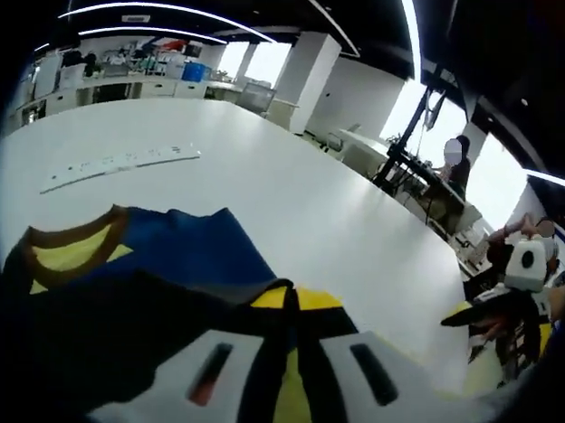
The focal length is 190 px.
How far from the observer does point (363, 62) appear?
3.45m

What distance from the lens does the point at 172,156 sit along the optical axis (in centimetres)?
26.4

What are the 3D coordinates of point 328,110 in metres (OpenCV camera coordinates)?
(1.179, -2.632, 4.383)

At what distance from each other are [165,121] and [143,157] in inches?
8.75

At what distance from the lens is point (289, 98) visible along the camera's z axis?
142.02 inches

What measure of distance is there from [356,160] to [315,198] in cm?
232.2

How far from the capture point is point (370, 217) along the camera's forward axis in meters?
0.34

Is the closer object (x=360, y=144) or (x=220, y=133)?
(x=220, y=133)

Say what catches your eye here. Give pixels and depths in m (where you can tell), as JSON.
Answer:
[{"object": "brown-trimmed collar", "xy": [69, 244]}, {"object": "person", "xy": [456, 163]}, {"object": "dark blue garment", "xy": [173, 257], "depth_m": 0.138}, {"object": "white table", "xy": [290, 193], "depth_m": 0.303}, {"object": "long white strip", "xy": [118, 163]}]

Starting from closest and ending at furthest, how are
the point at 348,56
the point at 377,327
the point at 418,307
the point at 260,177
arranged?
the point at 377,327 < the point at 418,307 < the point at 260,177 < the point at 348,56

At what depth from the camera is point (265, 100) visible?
218.3 centimetres

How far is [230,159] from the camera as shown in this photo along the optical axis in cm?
32.8

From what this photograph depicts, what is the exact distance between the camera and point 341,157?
2.30 m

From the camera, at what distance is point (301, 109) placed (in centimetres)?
375.8

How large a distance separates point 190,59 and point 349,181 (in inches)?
206.95

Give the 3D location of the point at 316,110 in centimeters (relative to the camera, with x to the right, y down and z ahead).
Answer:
(89.2, -269.6, 453.8)

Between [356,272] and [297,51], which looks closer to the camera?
[356,272]

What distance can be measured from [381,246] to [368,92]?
4.94 m
